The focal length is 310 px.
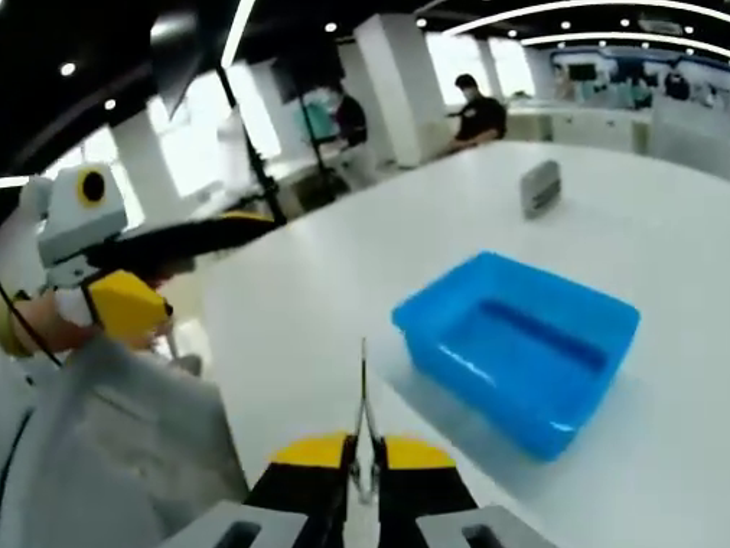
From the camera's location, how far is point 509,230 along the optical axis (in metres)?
0.42

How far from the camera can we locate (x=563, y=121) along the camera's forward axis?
1.92 metres

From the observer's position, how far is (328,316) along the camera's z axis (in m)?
0.36

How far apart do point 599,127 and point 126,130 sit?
5037 millimetres

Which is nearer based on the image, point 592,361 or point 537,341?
point 592,361

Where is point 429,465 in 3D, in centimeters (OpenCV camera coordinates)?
(1.9, 5.5, 7.5)

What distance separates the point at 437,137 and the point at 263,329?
409.9 centimetres

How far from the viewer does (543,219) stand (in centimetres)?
41.9

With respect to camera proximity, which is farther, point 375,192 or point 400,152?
point 400,152

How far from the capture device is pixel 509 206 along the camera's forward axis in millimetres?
493

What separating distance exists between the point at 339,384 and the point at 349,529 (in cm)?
13.6

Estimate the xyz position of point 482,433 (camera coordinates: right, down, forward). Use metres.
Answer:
(0.083, 0.111, 0.182)

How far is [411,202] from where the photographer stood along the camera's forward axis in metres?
0.64

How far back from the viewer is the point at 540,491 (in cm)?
12.9

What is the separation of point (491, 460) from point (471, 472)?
16 millimetres

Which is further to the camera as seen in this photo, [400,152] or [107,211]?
[400,152]

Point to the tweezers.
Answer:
[361, 384]

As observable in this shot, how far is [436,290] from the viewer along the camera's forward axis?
26.0 cm
